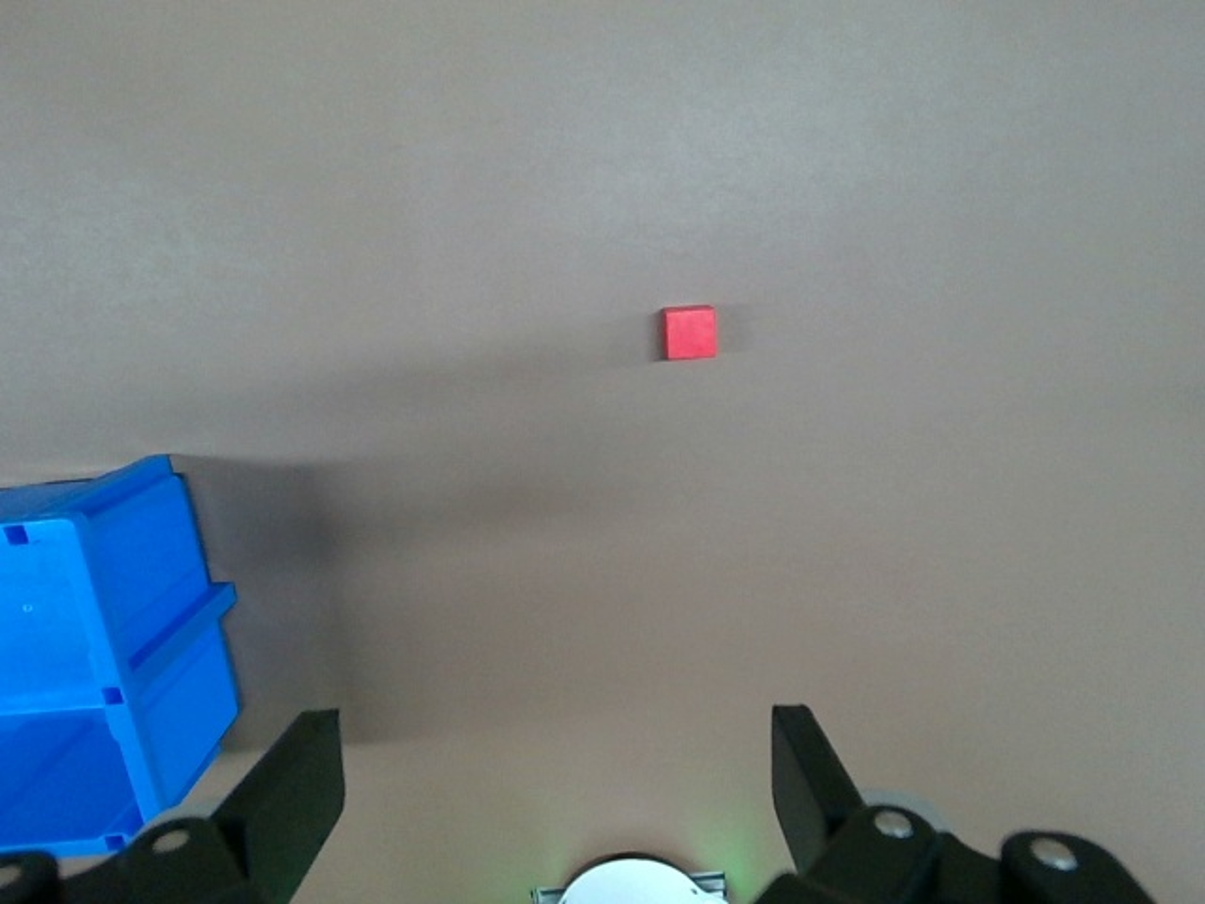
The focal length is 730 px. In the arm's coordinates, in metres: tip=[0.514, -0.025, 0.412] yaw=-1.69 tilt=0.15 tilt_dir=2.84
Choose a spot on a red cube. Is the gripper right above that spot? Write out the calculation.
Red cube: at (690, 334)
Going straight down, the gripper lands at: (602, 390)
Offset right in the picture ≈ 0.064 m
Offset up in the picture ≈ 0.046 m
Picture right, in the arm's axes = (cos(yaw), sin(yaw)) = (cos(-1.69), sin(-1.69)) = (-0.119, -0.993)
Picture up, in the arm's axes = (-sin(yaw), cos(yaw)) = (0.993, -0.119)
Move = offset right * picture right + offset up * picture up = 0.064 * (-0.119, -0.993) + 0.046 * (0.993, -0.119) = (0.038, -0.069) m
Target = tip + move = (0.514, -0.025) + (0.038, -0.069) = (0.552, -0.094) m
Length of the move = sqrt(0.038^2 + (-0.069)^2) = 0.079 m
Lined up (within 0.02 m)? 0.079 >= 0.02, so no
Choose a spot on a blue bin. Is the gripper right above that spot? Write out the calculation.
Blue bin: at (112, 639)
Going straight down, the gripper lands at: (602, 390)
Offset right in the picture ≈ -0.310 m
Offset up in the picture ≈ -0.131 m
Picture right, in the arm's axes = (cos(yaw), sin(yaw)) = (cos(-1.69), sin(-1.69)) = (-0.119, -0.993)
Picture up, in the arm's axes = (-sin(yaw), cos(yaw)) = (0.993, -0.119)
Move = offset right * picture right + offset up * picture up = -0.310 * (-0.119, -0.993) + (-0.131) * (0.993, -0.119) = (-0.093, 0.323) m
Target = tip + move = (0.514, -0.025) + (-0.093, 0.323) = (0.421, 0.298) m
Length of the move = sqrt((-0.093)^2 + 0.323^2) = 0.336 m
Lined up (within 0.02 m)? 0.336 >= 0.02, so no
